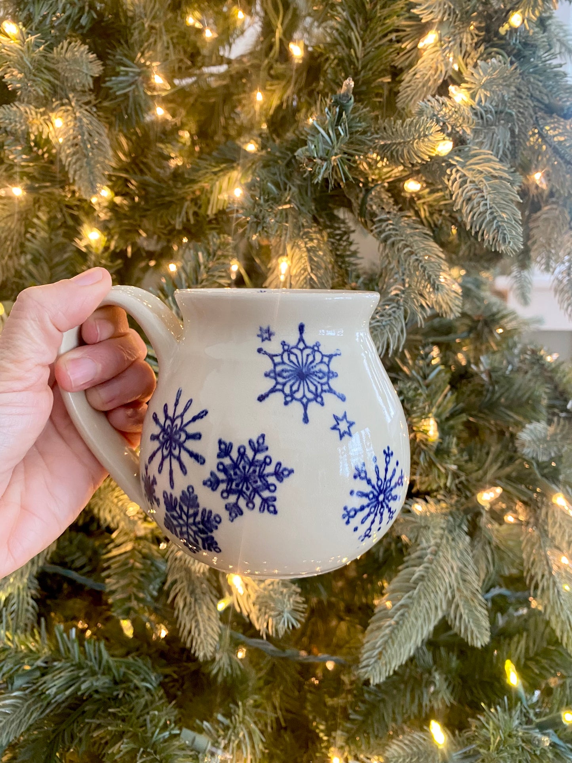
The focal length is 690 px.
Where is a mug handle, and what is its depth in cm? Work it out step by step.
Pixel: (96, 419)
Opposite edges: (105, 468), (142, 289)
Span in pixels = sqrt((142 - 105)**2 + (468 - 289)**2) = 183 px
Actual span ~ 7.1 cm
Depth = focal length * actual span / span in pixels = 690 * 7.1 / 183 = 26.8 cm
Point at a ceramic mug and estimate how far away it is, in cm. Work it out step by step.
Pixel: (261, 427)
Opposite edges: (103, 301), (386, 527)
Span in pixels = sqrt((386 - 103)**2 + (527 - 301)**2) = 362 px
Actual span ~ 12.3 cm
Depth = focal length * actual span / span in pixels = 690 * 12.3 / 362 = 23.4 cm
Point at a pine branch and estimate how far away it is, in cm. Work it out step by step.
Pixel: (411, 601)
Opposite edges: (371, 682), (452, 519)
Span in pixels = sqrt((452 - 371)**2 + (682 - 519)**2) = 182 px
Actual span ~ 9.3 cm
Depth = focal length * actual span / span in pixels = 690 * 9.3 / 182 = 35.3 cm
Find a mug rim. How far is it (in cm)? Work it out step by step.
Pixel: (280, 292)
Opposite edges: (175, 291), (379, 293)
Span in pixels = sqrt((379 - 175)**2 + (293 - 291)**2) = 204 px
Actual span ~ 7.4 cm
Depth = focal length * actual span / span in pixels = 690 * 7.4 / 204 = 25.0 cm
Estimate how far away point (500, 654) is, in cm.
40.1
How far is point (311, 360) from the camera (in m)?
0.233
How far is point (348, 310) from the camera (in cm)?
23.7
